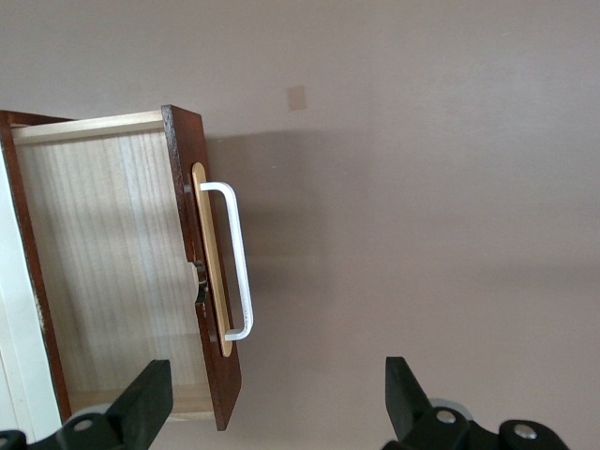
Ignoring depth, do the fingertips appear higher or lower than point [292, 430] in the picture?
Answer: higher
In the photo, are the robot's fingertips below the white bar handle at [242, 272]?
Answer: yes
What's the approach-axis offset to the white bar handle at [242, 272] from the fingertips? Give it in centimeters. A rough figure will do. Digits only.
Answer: 20
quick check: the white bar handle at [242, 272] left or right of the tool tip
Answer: left
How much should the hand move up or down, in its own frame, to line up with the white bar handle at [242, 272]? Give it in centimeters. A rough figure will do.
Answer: down 2
